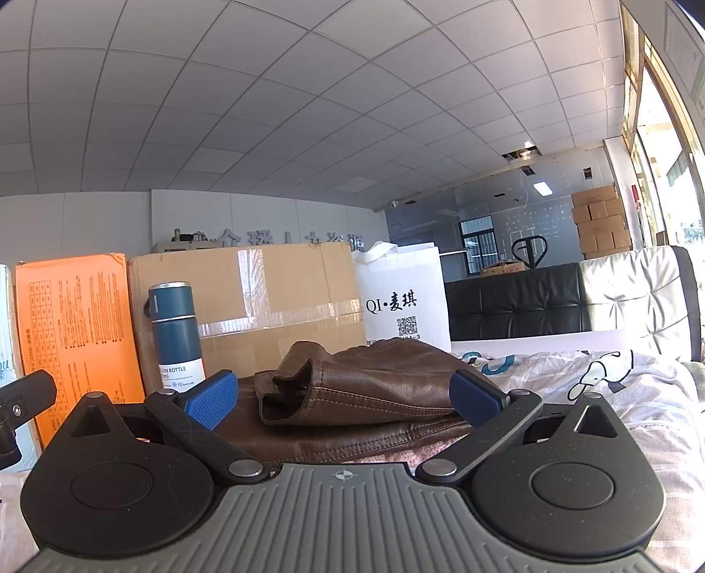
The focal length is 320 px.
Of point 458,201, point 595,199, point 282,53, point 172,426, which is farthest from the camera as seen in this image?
point 458,201

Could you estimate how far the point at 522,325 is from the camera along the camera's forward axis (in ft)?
4.664

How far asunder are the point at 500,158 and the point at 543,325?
11.917ft

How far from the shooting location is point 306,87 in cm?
224.1

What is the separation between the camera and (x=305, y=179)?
422.6 centimetres

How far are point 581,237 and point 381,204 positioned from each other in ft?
11.957

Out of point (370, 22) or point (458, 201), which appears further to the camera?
point (458, 201)

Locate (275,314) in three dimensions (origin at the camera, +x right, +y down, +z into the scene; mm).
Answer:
(-108, 34, 531)

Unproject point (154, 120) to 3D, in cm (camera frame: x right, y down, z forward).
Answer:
(-155.3, -143.9, 213.7)

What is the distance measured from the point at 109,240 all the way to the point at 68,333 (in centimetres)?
361.2

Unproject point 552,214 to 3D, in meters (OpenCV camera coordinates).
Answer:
(3.869, -1.433, 5.021)

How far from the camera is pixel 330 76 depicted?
2.135 metres

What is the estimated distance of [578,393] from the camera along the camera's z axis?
253 mm

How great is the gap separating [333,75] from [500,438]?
8.736 feet

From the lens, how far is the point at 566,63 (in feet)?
5.777

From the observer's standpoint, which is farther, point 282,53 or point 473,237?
point 473,237

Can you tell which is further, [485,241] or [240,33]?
[485,241]

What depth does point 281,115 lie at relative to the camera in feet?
8.530

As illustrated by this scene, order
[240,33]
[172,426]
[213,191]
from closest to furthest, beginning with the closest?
[172,426], [240,33], [213,191]

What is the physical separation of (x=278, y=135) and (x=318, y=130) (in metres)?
0.396

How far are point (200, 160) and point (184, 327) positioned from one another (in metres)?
3.341

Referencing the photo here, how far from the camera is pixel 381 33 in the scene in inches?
65.70

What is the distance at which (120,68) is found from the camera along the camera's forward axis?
1.409 metres
